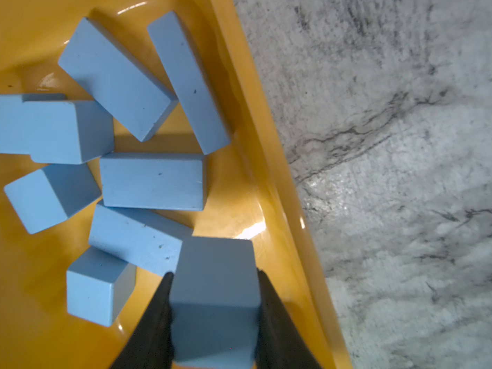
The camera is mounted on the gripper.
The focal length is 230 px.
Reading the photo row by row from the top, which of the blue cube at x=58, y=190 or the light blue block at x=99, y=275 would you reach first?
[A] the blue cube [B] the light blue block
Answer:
[A]
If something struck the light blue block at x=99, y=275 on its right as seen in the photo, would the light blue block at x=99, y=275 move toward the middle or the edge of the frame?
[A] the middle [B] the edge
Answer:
[B]
